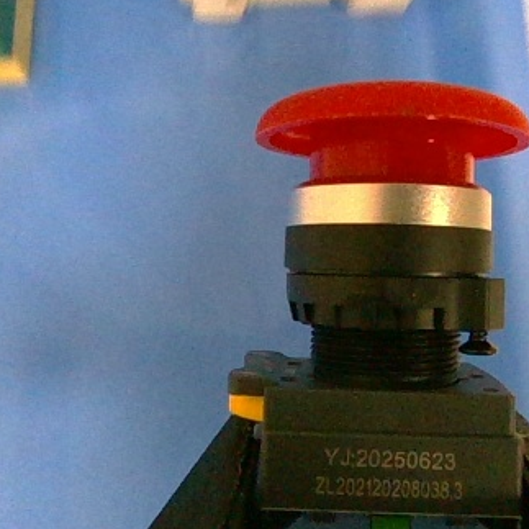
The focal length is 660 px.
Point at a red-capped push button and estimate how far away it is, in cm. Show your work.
Location: (366, 133)
Opposite edges: (394, 82), (394, 182)
Span in the image = 182 − 82 = 100 px
Actual span ≈ 1.2 cm
Depth = focal length × actual span / span in the image = 660 × 1.2 / 100 = 7.9 cm
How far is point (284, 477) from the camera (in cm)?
7.7
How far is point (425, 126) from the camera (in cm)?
7.9
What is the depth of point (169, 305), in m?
0.19
